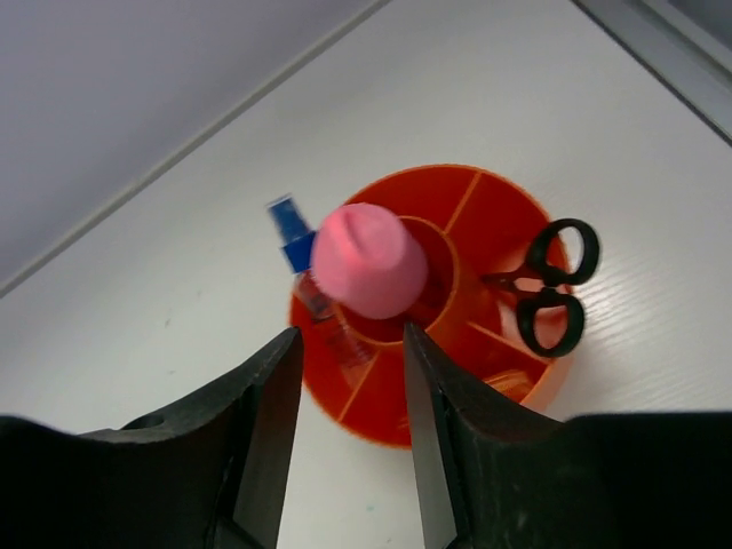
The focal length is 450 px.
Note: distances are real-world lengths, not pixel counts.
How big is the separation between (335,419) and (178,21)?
0.407 metres

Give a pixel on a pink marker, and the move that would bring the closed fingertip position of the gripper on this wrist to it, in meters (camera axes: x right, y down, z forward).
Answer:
[368,261], offset (0.005, -0.025, 0.017)

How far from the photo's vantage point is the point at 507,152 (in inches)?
13.04

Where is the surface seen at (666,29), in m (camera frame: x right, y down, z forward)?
(0.214, -0.179, 0.321)

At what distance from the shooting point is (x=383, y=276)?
17.0 centimetres

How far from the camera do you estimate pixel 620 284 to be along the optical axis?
0.268 metres

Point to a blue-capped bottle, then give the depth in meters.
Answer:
[293,238], 0.239 meters

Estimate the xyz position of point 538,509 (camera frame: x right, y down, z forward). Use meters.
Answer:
(0.015, 0.021, 0.040)

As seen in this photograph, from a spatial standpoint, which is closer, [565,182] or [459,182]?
[459,182]

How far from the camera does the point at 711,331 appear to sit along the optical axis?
240 mm

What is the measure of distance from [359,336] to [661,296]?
182mm

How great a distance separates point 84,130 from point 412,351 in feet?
1.677

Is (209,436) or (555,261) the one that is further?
(555,261)

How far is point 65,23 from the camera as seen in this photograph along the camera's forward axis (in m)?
0.395

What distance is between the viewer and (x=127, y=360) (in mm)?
437

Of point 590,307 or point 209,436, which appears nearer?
point 209,436

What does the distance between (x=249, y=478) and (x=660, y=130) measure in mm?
322

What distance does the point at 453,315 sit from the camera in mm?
193

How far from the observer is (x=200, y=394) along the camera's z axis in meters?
0.091
